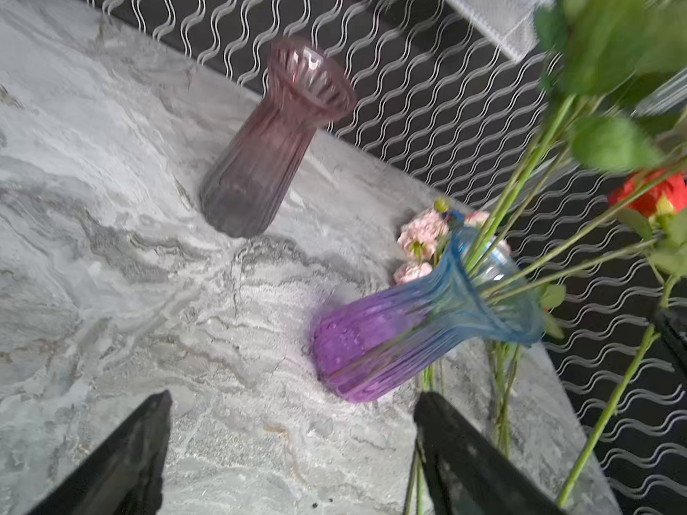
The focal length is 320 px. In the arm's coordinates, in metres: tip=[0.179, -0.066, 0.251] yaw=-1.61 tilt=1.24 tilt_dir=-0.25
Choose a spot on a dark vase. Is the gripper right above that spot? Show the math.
Dark vase: at (308, 98)
Where the gripper would land: (138, 488)
Offset right in the picture ≈ 0.027 m
Offset up in the picture ≈ 0.241 m
Picture right, in the arm's axes = (cos(yaw), sin(yaw)) = (cos(-1.61), sin(-1.61)) = (-0.039, -0.999)
Picture up, in the arm's axes = (-sin(yaw), cos(yaw)) = (0.999, -0.039)
Move = offset right · picture right + offset up · picture up = 0.027 · (-0.039, -0.999) + 0.241 · (0.999, -0.039) = (0.240, -0.036) m
New position = tip + move = (0.179, -0.066) + (0.240, -0.036) = (0.419, -0.102) m
Length of the move = √(0.240² + (-0.036)²) = 0.243 m
Lined up (within 0.02 m)? 0.243 ≥ 0.02, so no
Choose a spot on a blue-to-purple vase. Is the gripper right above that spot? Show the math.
Blue-to-purple vase: at (378, 340)
Where the gripper would land: (138, 488)
Offset right in the picture ≈ 0.171 m
Offset up in the picture ≈ 0.110 m
Picture right, in the arm's axes = (cos(yaw), sin(yaw)) = (cos(-1.61), sin(-1.61)) = (-0.039, -0.999)
Picture up, in the arm's axes = (-sin(yaw), cos(yaw)) = (0.999, -0.039)
Move = offset right · picture right + offset up · picture up = 0.171 · (-0.039, -0.999) + 0.110 · (0.999, -0.039) = (0.103, -0.175) m
New position = tip + move = (0.179, -0.066) + (0.103, -0.175) = (0.282, -0.241) m
Length of the move = √(0.103² + (-0.175)²) = 0.203 m
Lined up (within 0.02 m)? 0.203 ≥ 0.02, so no
